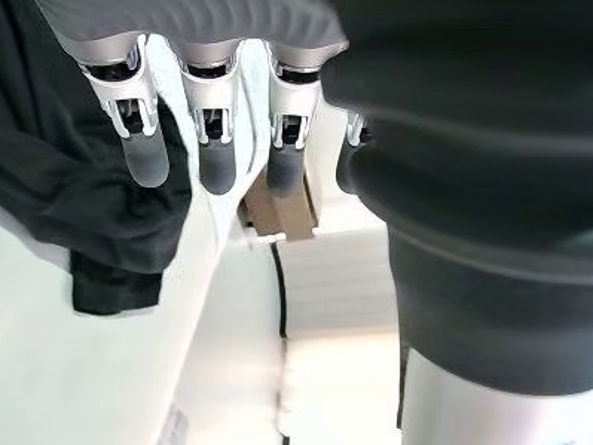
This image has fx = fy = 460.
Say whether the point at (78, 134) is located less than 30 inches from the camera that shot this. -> yes
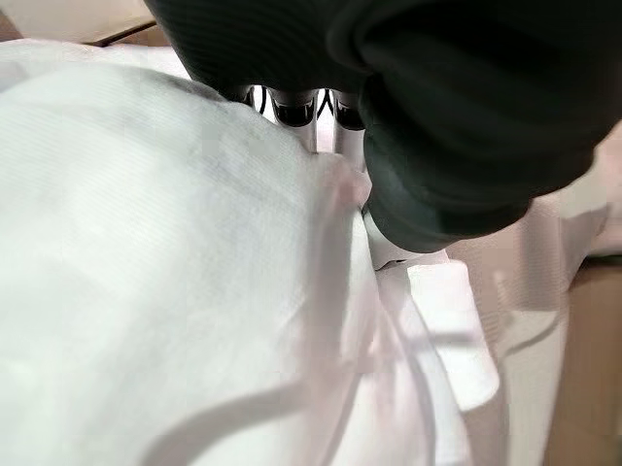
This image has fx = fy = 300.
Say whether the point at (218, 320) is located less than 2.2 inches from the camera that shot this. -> no
